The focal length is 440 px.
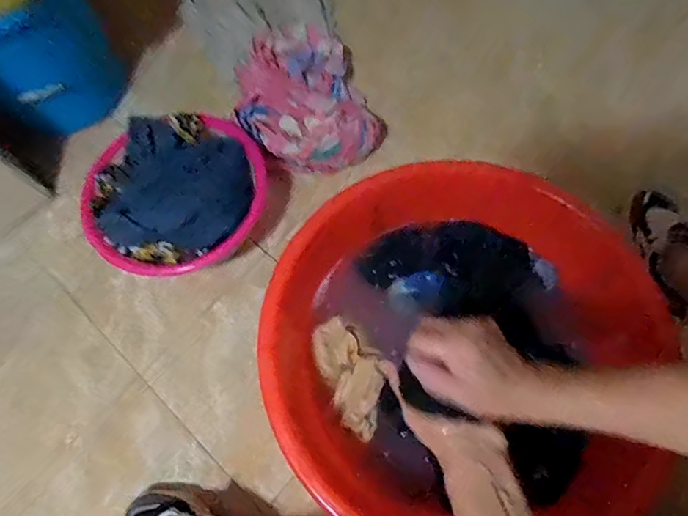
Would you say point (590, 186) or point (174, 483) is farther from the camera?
point (590, 186)

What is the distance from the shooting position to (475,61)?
3.221 feet

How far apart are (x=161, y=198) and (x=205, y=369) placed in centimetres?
29.6

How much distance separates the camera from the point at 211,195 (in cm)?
75.2

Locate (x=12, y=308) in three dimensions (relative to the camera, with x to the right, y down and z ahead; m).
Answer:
(-0.593, 0.091, 0.784)

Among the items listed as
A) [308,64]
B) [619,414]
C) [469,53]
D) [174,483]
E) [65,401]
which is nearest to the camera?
[619,414]

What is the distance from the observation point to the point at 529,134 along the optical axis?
1026mm

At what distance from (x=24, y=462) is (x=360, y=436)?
54.2 centimetres

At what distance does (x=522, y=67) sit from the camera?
36.81 inches

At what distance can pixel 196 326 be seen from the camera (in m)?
0.766

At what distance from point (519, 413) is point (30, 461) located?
0.752 meters

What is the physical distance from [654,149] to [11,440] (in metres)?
1.307

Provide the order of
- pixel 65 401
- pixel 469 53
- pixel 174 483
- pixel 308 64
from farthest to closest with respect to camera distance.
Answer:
1. pixel 469 53
2. pixel 308 64
3. pixel 65 401
4. pixel 174 483

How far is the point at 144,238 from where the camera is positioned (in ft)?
2.368

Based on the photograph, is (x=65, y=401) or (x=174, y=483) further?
(x=65, y=401)

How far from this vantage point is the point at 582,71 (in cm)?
87.3

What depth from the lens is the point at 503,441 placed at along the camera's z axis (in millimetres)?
374

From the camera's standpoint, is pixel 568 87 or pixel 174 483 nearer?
pixel 174 483

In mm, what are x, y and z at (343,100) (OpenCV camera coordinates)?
(-1, -323, 896)

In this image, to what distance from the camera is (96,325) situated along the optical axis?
0.773m

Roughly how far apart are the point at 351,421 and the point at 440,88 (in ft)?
2.672

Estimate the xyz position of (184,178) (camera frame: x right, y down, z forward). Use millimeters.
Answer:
(-272, -136, 749)

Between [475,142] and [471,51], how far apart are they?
0.785 ft
